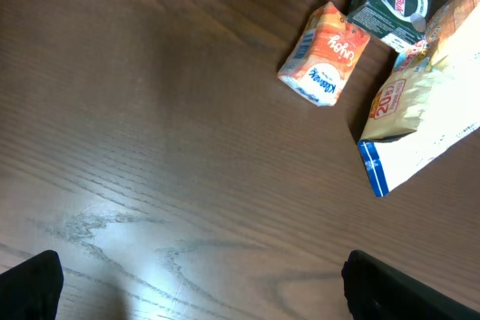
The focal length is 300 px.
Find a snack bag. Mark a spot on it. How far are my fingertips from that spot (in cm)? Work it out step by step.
Where the fingertips would meet: at (196, 268), depth ≈ 9.5 cm
Snack bag: at (316, 72), depth ≈ 24.7 cm
Ahead = object depth - fingertip depth = 24.7 - 9.5 = 15.2 cm
Right of the fingertips ≈ 9.9 cm
Down from the fingertips ≈ -11.1 cm
Total distance = √(ahead² + right² + down²) = √(15.2² + 9.9² + (-11.1)²) = 21.3 cm
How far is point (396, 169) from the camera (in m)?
0.28
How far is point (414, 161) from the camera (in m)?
0.28
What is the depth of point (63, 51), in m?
0.25
